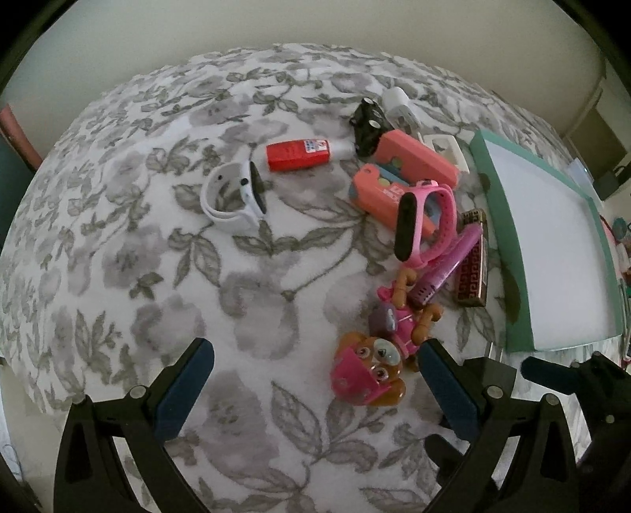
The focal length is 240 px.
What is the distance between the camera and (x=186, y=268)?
0.160 metres

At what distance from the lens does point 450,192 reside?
14.9 centimetres

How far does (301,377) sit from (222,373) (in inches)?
1.98

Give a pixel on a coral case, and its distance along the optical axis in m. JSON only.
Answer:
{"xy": [414, 156], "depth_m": 0.156}

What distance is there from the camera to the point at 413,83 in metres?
0.237

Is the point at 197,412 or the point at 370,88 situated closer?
the point at 197,412

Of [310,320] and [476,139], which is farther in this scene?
[476,139]

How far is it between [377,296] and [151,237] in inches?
7.26

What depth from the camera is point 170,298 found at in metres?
0.152

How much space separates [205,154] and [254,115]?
0.240 feet

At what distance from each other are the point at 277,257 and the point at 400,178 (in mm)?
117

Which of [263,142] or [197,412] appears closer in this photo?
[197,412]

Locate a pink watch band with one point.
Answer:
(430, 221)

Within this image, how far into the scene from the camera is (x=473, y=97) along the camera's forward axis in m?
0.267

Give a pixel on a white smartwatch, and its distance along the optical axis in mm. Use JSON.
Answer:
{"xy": [233, 195], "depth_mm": 181}

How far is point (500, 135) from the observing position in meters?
0.233

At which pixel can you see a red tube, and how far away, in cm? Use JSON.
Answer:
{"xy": [298, 156], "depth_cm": 17.7}

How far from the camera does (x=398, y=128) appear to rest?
20.3cm

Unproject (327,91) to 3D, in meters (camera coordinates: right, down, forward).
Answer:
(0.016, -0.218, 0.235)

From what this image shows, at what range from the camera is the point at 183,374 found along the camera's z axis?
0.076m

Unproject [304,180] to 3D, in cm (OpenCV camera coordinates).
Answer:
(-0.8, -7.3, 18.7)
